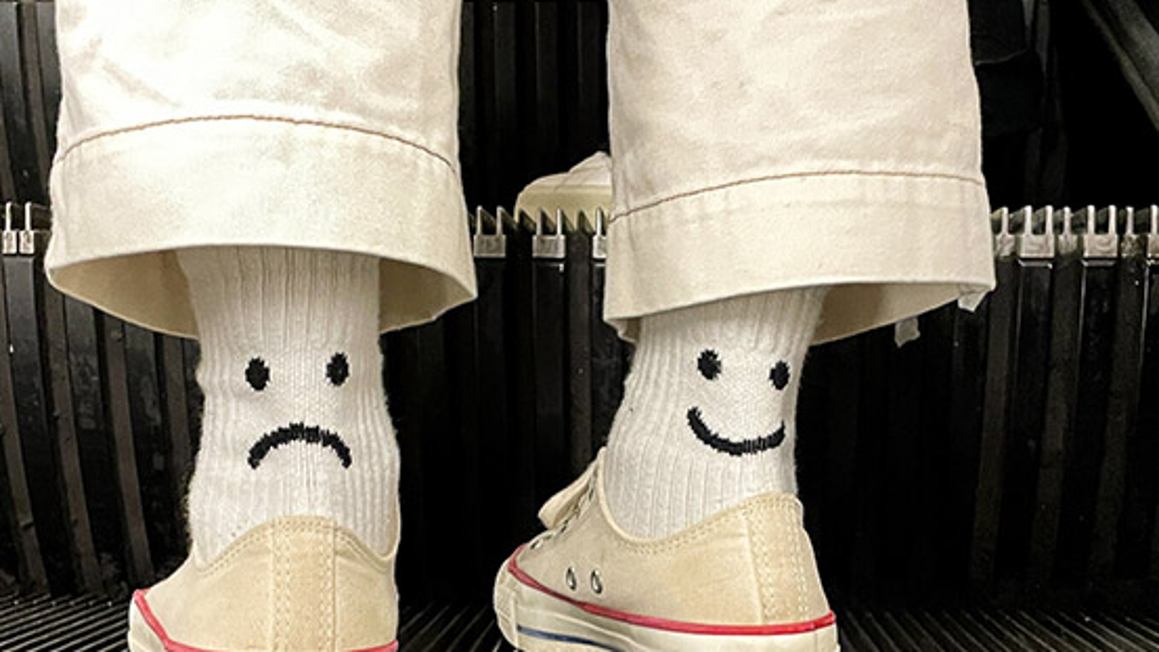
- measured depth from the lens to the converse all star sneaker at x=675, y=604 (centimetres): 69.6
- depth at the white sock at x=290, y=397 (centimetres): 67.1
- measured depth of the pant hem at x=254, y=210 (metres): 0.612
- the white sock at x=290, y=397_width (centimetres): 7.0
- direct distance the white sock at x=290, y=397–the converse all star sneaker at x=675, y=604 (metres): 0.177
